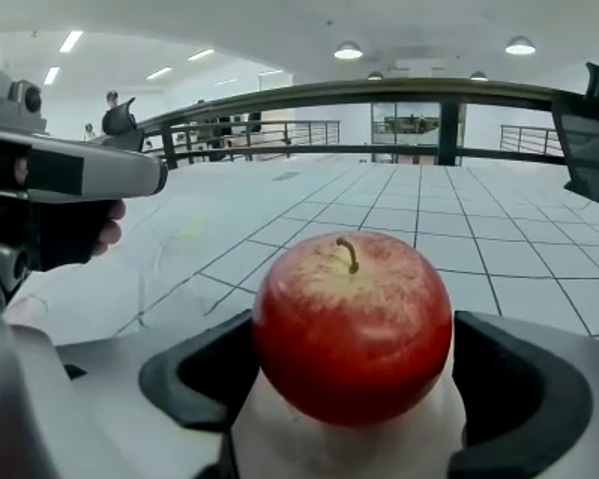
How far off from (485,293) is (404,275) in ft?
0.433

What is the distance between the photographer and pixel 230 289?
194mm

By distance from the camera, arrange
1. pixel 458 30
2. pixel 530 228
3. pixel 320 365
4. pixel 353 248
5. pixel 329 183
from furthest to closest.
pixel 458 30 → pixel 329 183 → pixel 530 228 → pixel 353 248 → pixel 320 365

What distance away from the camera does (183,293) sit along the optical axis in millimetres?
194

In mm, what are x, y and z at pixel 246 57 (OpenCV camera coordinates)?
(-1077, -3040, 3235)

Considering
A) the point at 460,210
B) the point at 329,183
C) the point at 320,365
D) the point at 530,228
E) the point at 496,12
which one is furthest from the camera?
the point at 496,12

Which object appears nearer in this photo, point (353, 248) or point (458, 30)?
point (353, 248)

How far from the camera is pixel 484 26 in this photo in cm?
221.0

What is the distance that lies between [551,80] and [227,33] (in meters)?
5.656

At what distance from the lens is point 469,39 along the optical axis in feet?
9.148

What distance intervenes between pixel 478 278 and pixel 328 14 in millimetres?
4993

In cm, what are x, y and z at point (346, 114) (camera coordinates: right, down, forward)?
(116.5, -341.0, 552.3)

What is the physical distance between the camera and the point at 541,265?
138 mm

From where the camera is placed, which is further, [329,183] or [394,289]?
[329,183]

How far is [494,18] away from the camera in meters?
1.897

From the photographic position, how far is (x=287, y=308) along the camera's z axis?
6.8 centimetres

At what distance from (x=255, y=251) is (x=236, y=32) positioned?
4.081 metres

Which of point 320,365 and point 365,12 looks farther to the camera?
point 365,12

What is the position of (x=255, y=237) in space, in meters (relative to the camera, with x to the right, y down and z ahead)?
(-0.051, -0.001, 0.271)

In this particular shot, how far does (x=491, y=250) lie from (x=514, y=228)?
72mm

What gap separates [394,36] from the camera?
3.437 m

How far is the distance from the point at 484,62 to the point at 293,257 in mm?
6680

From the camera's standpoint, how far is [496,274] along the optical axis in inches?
5.86
